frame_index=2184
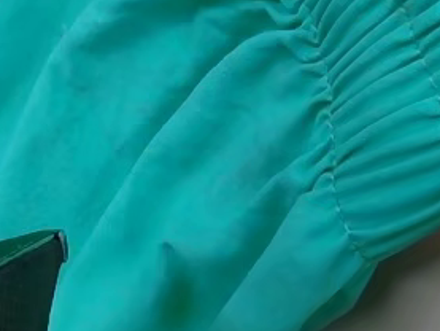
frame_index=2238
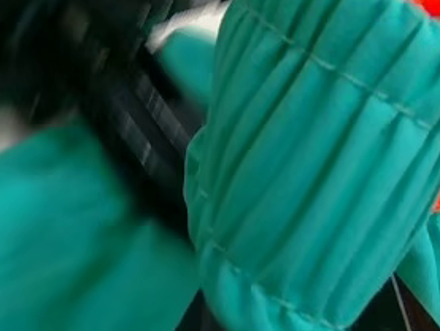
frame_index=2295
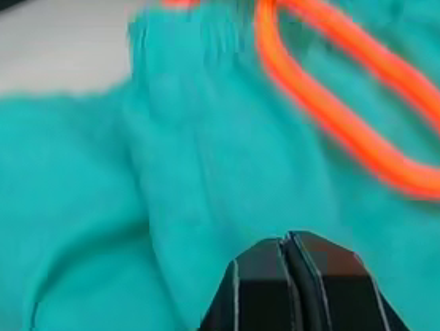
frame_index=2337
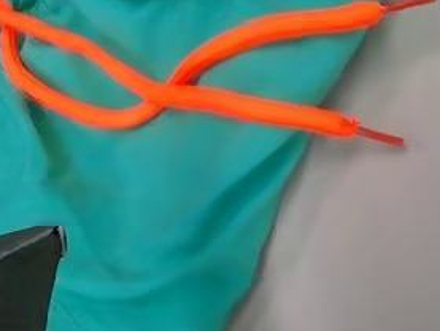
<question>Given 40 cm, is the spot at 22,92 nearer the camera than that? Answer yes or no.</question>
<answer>Yes.</answer>
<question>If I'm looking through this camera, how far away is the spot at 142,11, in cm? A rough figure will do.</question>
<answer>19 cm.</answer>
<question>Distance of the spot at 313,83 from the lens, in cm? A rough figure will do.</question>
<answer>14 cm.</answer>
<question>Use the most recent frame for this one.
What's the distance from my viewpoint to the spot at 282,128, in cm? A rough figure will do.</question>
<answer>14 cm.</answer>
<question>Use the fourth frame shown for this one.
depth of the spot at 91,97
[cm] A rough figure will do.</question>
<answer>20 cm.</answer>
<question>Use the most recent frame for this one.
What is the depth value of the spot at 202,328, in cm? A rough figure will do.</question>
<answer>15 cm.</answer>
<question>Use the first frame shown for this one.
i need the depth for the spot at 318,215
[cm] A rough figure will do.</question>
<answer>10 cm.</answer>
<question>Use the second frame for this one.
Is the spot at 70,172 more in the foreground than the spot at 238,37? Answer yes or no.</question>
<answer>No.</answer>
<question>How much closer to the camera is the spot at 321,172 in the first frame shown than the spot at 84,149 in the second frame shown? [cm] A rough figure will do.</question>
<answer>10 cm.</answer>
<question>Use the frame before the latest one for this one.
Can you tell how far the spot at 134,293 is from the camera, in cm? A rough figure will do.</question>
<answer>14 cm.</answer>
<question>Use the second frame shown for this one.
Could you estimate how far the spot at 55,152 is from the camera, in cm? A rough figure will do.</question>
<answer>20 cm.</answer>
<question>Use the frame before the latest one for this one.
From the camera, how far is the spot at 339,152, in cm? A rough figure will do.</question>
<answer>14 cm.</answer>
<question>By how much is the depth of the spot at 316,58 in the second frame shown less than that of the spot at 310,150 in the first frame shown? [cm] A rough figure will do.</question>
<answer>5 cm.</answer>
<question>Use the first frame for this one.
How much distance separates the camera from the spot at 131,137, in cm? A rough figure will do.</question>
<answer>15 cm.</answer>
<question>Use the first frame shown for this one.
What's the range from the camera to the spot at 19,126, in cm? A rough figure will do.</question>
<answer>19 cm.</answer>
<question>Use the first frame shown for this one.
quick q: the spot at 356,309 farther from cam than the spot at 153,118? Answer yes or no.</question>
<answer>No.</answer>
